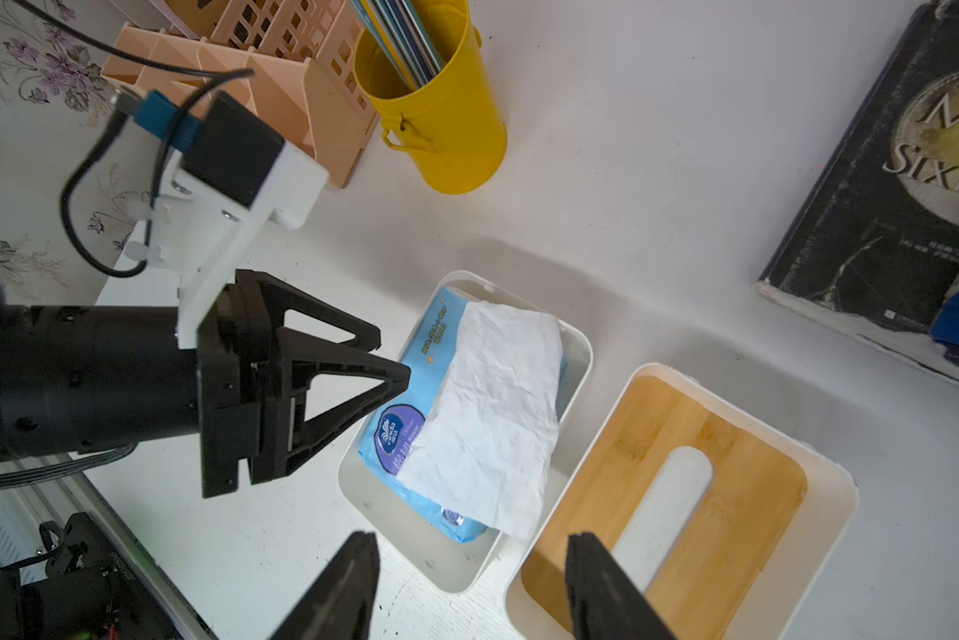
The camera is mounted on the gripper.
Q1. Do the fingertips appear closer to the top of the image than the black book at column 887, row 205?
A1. No.

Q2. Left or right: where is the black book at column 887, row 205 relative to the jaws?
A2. Right.

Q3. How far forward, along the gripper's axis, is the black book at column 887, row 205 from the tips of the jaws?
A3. Approximately 7.6 inches.

